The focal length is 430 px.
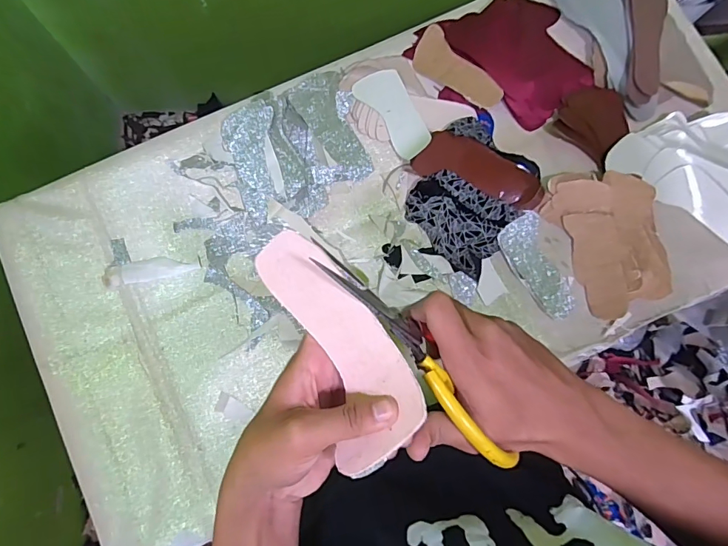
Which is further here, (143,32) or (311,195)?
(143,32)

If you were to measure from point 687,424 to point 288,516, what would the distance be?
158.8cm

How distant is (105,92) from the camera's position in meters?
1.280

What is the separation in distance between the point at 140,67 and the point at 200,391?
1.118 metres

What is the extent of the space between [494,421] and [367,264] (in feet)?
1.338

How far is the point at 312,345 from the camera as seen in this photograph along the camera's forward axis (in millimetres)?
295

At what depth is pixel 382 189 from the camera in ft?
2.301

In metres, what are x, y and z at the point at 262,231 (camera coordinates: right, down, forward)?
(-0.162, -0.065, 0.663)

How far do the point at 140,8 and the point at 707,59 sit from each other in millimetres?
1184

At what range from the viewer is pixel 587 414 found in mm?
303

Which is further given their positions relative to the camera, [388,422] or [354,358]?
[354,358]

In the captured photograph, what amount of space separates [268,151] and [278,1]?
638 mm

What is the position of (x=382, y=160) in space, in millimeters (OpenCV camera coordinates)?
(27, -184, 706)

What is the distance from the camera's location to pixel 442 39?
2.393 feet

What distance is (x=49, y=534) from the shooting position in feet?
3.256

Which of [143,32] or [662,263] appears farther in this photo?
[143,32]

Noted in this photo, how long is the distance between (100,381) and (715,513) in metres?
0.690

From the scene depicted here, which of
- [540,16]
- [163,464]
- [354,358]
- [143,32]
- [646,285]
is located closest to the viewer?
[354,358]

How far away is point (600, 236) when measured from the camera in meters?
0.706

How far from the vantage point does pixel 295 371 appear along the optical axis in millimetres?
286

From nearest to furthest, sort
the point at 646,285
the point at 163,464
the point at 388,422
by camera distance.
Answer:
the point at 388,422
the point at 163,464
the point at 646,285

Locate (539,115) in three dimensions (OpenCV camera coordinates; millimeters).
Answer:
(285, -260, 740)

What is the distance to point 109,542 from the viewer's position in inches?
22.57
